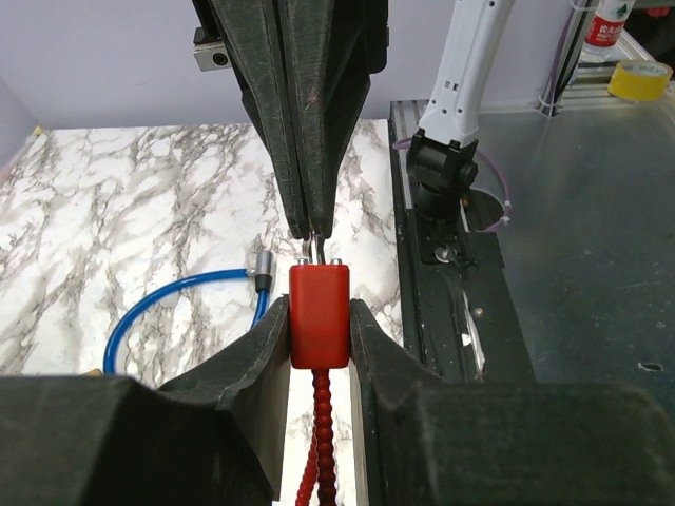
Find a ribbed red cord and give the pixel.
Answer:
(322, 422)

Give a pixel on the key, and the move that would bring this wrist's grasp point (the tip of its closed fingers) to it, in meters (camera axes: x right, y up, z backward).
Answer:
(313, 251), offset (-0.002, 0.021, 0.019)

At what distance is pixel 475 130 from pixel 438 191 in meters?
0.094

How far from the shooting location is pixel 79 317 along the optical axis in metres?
0.555

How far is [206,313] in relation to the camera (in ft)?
1.805

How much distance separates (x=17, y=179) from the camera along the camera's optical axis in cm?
75.0

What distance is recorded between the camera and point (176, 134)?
813 mm

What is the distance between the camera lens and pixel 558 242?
1.953 feet

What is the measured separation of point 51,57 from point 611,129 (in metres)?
1.045

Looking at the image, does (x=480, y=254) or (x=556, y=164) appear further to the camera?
(x=556, y=164)

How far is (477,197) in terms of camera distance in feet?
2.171

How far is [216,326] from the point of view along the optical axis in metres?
0.538

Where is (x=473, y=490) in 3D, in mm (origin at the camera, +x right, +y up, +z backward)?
(9, -17, -29)

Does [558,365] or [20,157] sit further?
[20,157]

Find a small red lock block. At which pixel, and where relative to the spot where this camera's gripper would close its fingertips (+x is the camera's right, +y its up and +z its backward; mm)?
[319, 316], offset (0, 2, 31)

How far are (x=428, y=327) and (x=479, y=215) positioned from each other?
0.711 ft

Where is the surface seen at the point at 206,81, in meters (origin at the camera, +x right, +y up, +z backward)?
(-0.259, 0.341, -0.792)

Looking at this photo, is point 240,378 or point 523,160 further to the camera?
point 523,160

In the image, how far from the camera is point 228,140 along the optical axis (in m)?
0.790
